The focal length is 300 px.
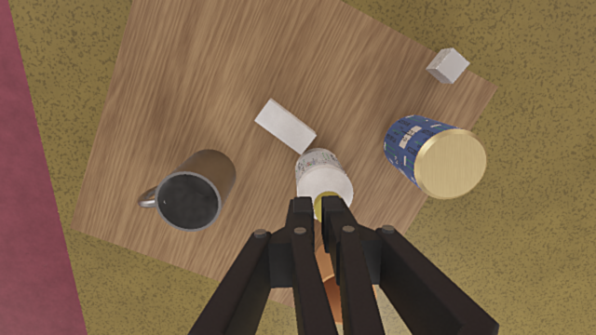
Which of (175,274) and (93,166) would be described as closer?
(93,166)

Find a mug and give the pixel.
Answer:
(192, 193)

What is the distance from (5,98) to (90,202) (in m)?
1.02

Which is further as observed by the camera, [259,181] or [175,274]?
[175,274]

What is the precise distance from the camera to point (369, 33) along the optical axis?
35.8 cm

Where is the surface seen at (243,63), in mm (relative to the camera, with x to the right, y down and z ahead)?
(-66, -127, 364)

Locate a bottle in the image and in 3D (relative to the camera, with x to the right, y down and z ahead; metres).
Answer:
[321, 178], at (0.024, 0.011, 0.306)

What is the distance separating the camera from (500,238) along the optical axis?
449 mm

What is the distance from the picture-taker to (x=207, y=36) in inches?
13.91

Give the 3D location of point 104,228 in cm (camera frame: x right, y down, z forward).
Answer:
(-27.5, 8.7, 42.4)

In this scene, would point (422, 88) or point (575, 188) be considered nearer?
point (422, 88)

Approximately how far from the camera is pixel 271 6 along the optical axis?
34.6cm

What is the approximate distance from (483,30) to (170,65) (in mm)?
382

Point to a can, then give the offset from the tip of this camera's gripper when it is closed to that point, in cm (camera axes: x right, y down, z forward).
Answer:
[436, 155], offset (12.5, -3.7, 13.6)

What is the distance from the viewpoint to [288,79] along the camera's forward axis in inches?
14.59

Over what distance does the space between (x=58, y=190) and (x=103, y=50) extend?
0.20m

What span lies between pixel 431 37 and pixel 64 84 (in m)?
0.45

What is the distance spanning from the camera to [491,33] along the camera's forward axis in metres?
0.36

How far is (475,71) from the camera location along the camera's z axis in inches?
14.76

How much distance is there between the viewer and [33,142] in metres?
1.10

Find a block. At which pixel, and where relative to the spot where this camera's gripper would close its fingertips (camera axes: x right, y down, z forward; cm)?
(285, 127), offset (-2.5, -7.4, 20.6)
